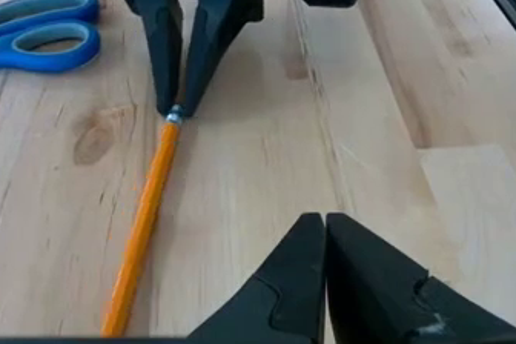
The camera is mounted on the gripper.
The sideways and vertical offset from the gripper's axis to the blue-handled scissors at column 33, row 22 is 15.8 cm to the left and 2.8 cm up.
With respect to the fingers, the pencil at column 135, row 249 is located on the left.
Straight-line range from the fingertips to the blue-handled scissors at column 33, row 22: 25.4 cm.
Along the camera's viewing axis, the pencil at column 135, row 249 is 19.8 cm out.
